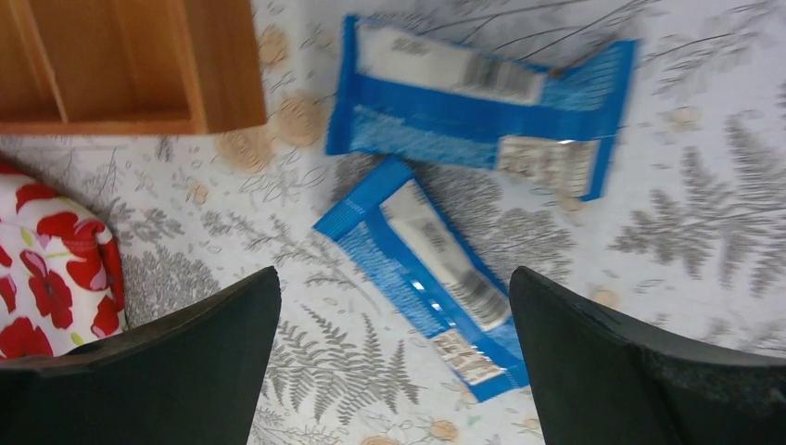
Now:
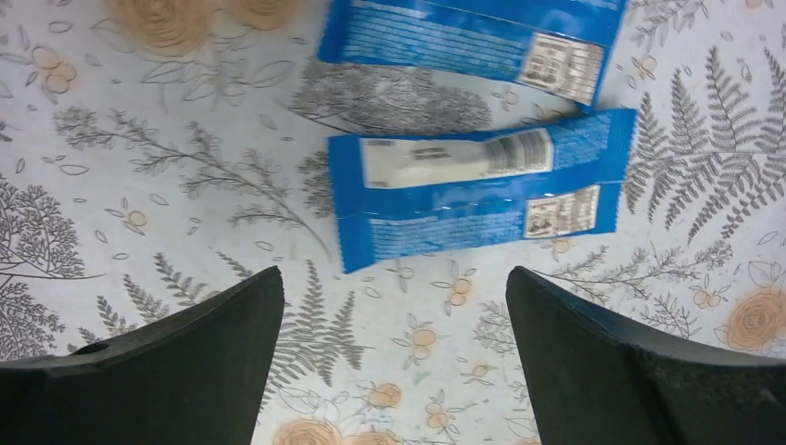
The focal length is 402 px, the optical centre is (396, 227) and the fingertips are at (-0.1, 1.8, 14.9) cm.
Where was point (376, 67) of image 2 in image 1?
[385, 158]
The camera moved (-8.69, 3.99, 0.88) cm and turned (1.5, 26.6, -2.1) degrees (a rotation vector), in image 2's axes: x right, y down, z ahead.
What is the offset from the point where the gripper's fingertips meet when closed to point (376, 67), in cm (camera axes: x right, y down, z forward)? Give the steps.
In image 1: (385, 158)
Lens distortion: small
Without the rotation = (385, 158) rotated by (-1.5, -26.6, 2.1) degrees = (184, 156)
Parallax in x = 184 − 376 = -192 px
Pixels from centre = 184 − 396 = -212 px
Depth = (focal length × move right − pixels from centre × move ahead) / parallax = (402 × (-8.69) − (-212) × 0.88) / (-192) = (-3493.38 − (-186.56)) / (-192) = -3306.82 / (-192) = 17.2 cm
Right of the camera = (x − centre x) × depth / focal length = (376 − 396) × 17.2 / 402 = -0.9 cm
Down from the camera = (y − centre y) × depth / focal length = (67 − 227) × 17.2 / 402 = -6.8 cm
Offset = (right, down, depth) − fingertips = (-0.9, -6.8, 17.2) − (-0.1, 1.8, 14.9) = (-0.8, -8.6, 2.3) cm
Is that point where the fingertips would close? no
